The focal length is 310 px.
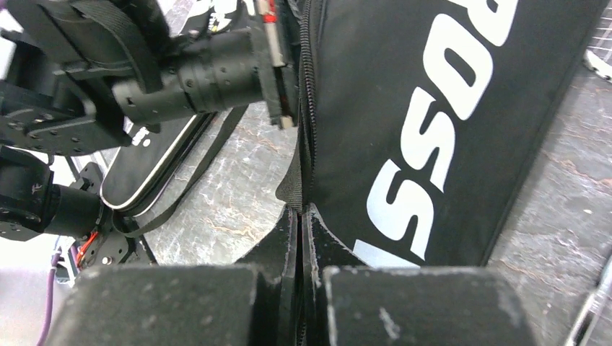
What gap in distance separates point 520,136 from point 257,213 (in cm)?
23.8

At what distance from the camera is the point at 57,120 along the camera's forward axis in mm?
214

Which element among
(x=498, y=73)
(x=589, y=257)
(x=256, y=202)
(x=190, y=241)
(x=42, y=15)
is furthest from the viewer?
(x=190, y=241)

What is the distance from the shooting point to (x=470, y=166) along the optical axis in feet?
0.79

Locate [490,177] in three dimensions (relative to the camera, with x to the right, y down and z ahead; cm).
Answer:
(14.0, 0.3, 23.4)

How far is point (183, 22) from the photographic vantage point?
50.8 centimetres

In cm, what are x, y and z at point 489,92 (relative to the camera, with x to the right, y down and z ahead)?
(14.4, -6.3, 24.1)

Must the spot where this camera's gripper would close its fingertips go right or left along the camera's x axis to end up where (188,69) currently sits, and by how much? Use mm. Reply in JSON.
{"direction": "left", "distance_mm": 78}

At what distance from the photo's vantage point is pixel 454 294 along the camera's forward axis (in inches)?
1.26

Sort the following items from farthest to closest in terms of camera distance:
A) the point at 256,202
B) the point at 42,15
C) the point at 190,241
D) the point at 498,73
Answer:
the point at 190,241, the point at 256,202, the point at 498,73, the point at 42,15

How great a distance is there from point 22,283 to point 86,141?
40.6 cm

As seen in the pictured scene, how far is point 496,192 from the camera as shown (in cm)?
22.9

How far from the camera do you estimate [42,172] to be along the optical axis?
0.35 m

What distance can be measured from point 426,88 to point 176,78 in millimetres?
196

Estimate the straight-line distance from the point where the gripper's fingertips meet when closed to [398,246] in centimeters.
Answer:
13.0

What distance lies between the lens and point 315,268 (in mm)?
74

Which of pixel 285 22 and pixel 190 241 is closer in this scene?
pixel 285 22

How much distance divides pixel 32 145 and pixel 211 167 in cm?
17.1

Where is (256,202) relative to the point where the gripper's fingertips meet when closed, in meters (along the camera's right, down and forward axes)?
(-0.048, 0.013, 0.176)

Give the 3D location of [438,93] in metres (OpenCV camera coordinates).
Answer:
(0.111, -0.067, 0.257)

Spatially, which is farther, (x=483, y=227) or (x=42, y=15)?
(x=483, y=227)

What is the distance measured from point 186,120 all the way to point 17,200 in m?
0.19

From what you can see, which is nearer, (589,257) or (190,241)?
(589,257)

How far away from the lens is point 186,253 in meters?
0.35

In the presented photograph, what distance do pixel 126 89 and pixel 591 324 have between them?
331 mm

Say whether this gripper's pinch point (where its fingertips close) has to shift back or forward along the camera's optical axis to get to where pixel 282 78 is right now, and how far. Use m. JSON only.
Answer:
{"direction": "forward", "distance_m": 0.079}

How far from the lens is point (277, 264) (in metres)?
0.08
